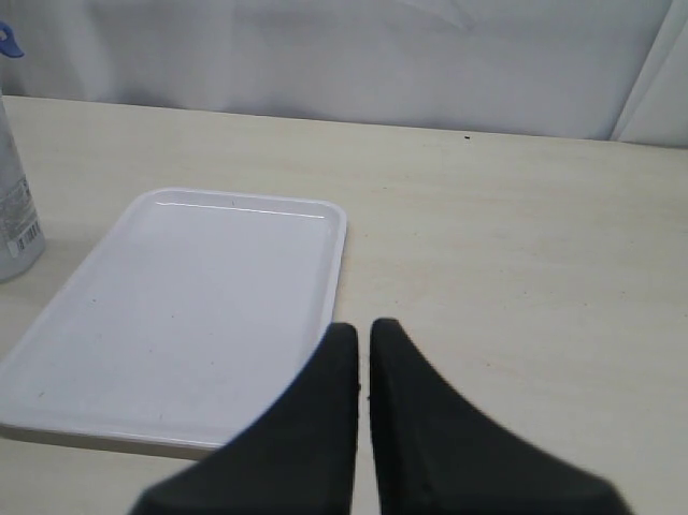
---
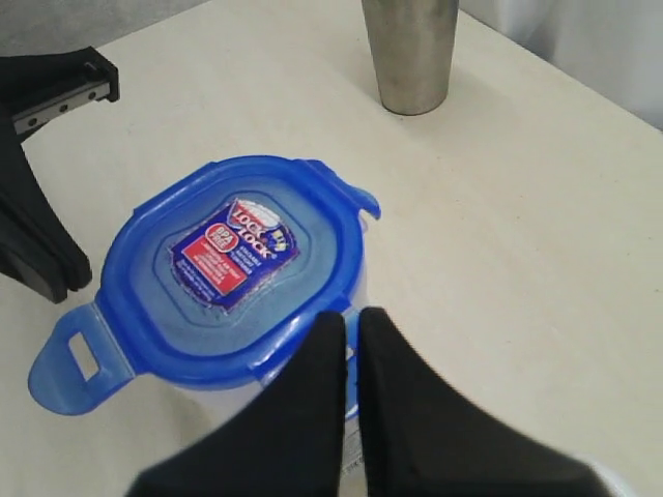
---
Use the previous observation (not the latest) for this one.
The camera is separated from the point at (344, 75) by 27 inches.
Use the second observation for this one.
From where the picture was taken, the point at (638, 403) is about 11 inches away.
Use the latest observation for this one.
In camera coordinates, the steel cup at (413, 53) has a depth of 16 inches.
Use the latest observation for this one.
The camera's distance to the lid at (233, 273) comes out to 6 inches.
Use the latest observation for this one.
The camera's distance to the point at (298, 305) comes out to 6 inches.
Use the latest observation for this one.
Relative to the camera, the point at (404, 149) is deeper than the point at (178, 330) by 11 inches.
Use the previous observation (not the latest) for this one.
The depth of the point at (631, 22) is 23 inches.
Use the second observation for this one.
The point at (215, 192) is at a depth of 7 inches.
